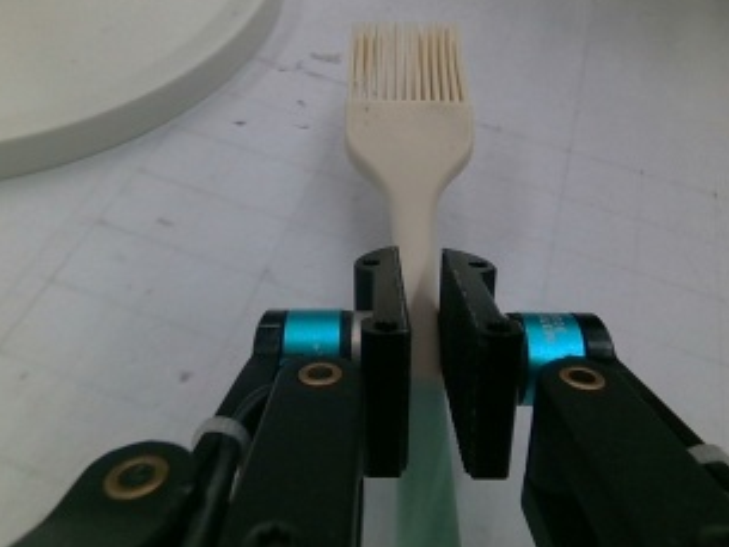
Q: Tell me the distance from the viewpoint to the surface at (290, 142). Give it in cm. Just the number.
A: 16.0
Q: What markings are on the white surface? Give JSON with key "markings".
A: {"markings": "faint grid lines and dark specks"}
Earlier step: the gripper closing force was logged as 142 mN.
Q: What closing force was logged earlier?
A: The logged closing force was 142 mN.
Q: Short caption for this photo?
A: Gripper around a pastry brush
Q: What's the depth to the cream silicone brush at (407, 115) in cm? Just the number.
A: 12.6
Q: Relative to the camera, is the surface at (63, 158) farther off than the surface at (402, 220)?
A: Yes.
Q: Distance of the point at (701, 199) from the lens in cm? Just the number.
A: 16.3
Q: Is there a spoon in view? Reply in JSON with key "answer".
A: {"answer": "no"}
